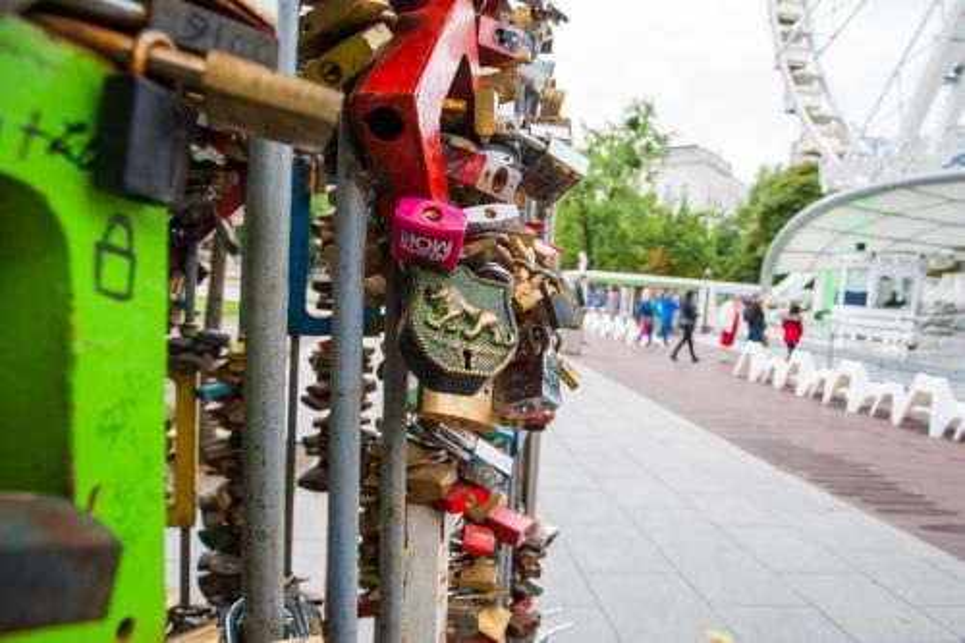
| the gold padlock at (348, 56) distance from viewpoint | 460 mm |
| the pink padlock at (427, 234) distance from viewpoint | 439 mm |
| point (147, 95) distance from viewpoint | 298 mm |
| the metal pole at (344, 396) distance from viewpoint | 467 mm |
